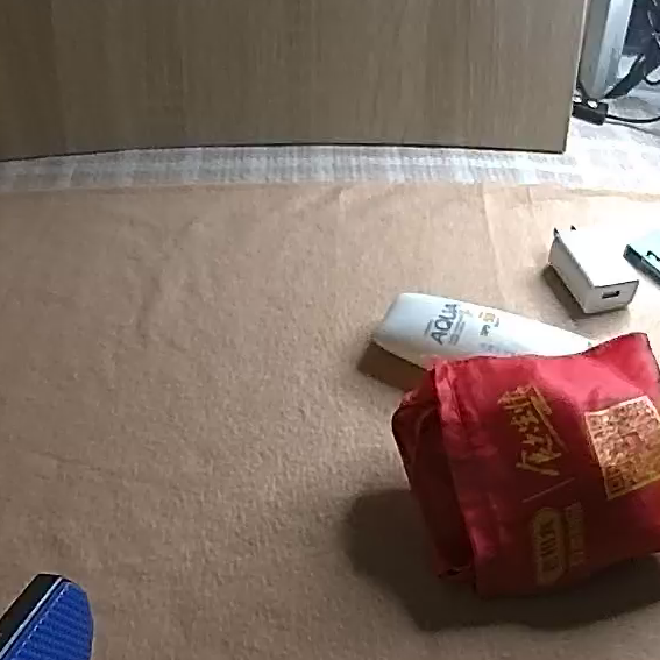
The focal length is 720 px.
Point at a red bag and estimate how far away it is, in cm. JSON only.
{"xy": [544, 469], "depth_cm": 28.2}
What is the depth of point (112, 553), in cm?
29.7
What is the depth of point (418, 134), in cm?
52.7
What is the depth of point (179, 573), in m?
0.293
